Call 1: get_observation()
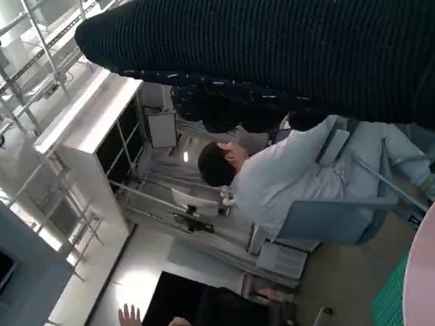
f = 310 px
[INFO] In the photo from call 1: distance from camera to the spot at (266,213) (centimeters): 119.1
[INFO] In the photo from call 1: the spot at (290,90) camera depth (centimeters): 7.6
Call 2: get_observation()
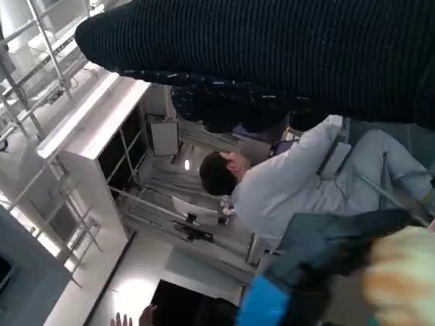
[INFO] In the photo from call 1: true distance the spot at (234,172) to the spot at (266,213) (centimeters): 20.7
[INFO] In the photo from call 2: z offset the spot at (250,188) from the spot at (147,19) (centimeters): 101.0
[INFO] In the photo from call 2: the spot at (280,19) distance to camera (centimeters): 10.1
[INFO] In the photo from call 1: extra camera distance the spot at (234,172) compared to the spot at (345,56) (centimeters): 118.4
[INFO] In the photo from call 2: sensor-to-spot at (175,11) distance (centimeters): 11.1
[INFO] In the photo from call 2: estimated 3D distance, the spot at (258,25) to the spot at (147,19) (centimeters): 4.1
